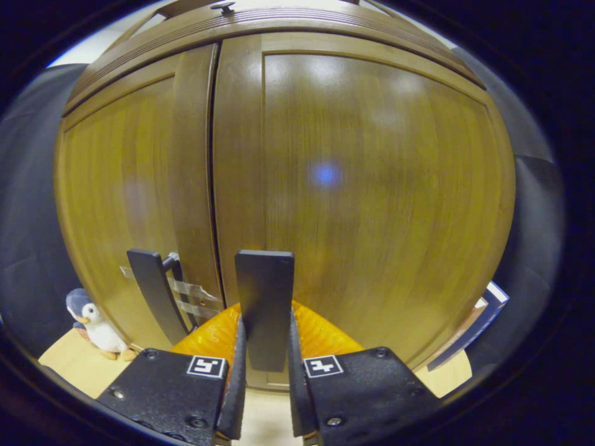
Okay, the surface at x=349, y=113 versus the surface at x=408, y=309: which one's closer to the camera? the surface at x=349, y=113
Depth to the surface at x=194, y=289, please. Answer in millimeters. A rough figure will do. 142 mm
If you stretched a string from the surface at x=240, y=126 straight to the surface at x=374, y=220, how long would it be, in millimeters? A rough figure will do. 109 mm
What's the z-distance of the surface at x=153, y=277 from the camera, in millimeters? A rough figure will do. 99 mm
How far from the camera would you say the surface at x=240, y=126 is, in millimeters? A rough figure will do. 107 mm
